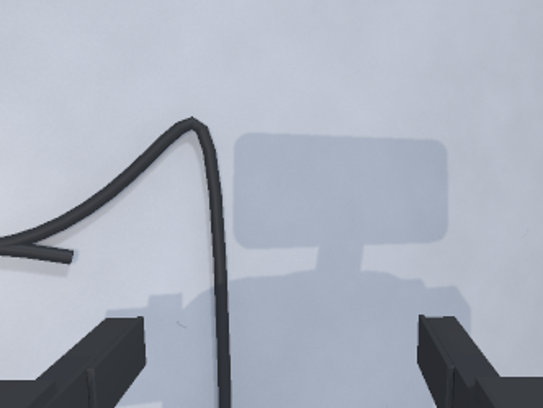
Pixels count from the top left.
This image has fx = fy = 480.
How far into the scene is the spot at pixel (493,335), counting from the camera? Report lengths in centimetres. 23
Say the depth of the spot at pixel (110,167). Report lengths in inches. 7
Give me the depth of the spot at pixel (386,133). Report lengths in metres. 0.21
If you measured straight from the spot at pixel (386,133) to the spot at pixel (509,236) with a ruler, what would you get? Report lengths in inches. 3
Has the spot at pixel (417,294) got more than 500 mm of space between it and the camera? nope
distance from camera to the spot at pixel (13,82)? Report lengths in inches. 7
